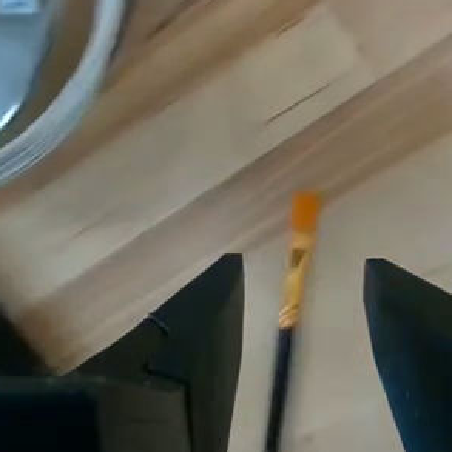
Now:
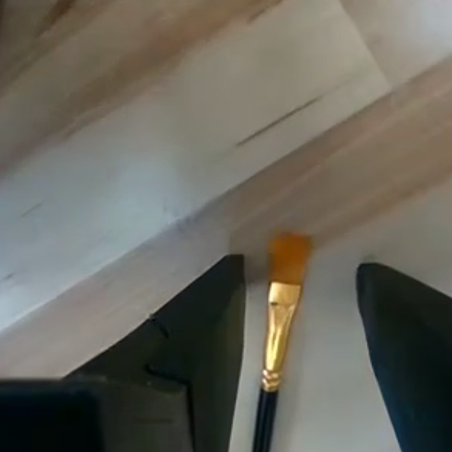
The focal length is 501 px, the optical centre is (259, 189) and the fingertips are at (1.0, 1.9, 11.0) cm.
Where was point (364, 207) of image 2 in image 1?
[359, 168]
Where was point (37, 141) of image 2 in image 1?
[133, 118]
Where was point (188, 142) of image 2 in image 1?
[234, 120]
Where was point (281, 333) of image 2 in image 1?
[298, 276]
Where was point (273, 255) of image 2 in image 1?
[292, 208]
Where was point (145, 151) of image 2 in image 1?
[204, 129]
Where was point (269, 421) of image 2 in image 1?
[288, 358]
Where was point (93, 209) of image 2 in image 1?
[166, 169]
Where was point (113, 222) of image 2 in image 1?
[178, 181]
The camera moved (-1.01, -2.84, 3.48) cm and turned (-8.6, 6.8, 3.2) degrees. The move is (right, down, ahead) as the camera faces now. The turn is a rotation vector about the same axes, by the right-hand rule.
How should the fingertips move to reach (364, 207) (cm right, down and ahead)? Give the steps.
Same point in image 1: (359, 168)
Lens distortion: small
Corrected for the turn = (359, 168) rotated by (8.6, -6.8, -3.2) degrees = (296, 89)
Shift in y = 89 - 207 = -118 px
Pixels from centre = 89 - 189 = -100 px
Depth = (focal length * move down - pixels from centre * move ahead) / shift = (501 * (-2.84) - (-100) * 3.48) / (-118) = (-1422.84 - (-348)) / (-118) = -1074.84 / (-118) = 9.1 cm
Right of the camera = (x - centre x) * depth / focal length = (364 - 259) * 9.1 / 501 = 1.9 cm
Down from the camera = (y - centre y) * depth / focal length = (207 - 189) * 9.1 / 501 = 0.3 cm
Offset = (right, down, depth) - fingertips = (1.9, 0.3, 9.1) - (1.0, 1.9, 11.0) = (0.9, -1.6, -1.9) cm
Between the fingers? no
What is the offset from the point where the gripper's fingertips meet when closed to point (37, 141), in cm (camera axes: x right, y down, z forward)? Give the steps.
Same point in image 1: (133, 118)
Lens distortion: small
Corrected for the turn = (133, 118) rotated by (8.6, -6.8, -3.2) degrees = (56, 44)
Shift in y = 44 - 141 = -97 px
Pixels from centre = 44 - 189 = -145 px
Depth = (focal length * move down - pixels from centre * move ahead) / shift = (501 * (-2.84) - (-145) * 3.48) / (-97) = (-1422.84 - (-504.6)) / (-97) = -918.24 / (-97) = 9.5 cm
Right of the camera = (x - centre x) * depth / focal length = (37 - 259) * 9.5 / 501 = -4.2 cm
Down from the camera = (y - centre y) * depth / focal length = (141 - 189) * 9.5 / 501 = -0.9 cm
Offset = (right, down, depth) - fingertips = (-4.2, -0.9, 9.5) - (1.0, 1.9, 11.0) = (-5.2, -2.8, -1.5) cm
Between the fingers? no
